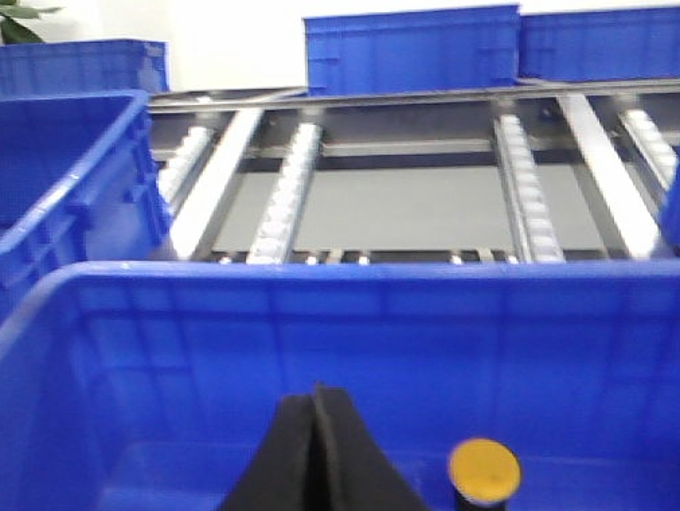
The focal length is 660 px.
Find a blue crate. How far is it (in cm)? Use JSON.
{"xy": [464, 47], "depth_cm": 136.6}
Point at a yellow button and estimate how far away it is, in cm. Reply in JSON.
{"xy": [483, 465], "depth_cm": 37.2}
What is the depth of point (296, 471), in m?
0.086
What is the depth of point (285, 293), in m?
0.406
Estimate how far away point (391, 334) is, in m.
0.414
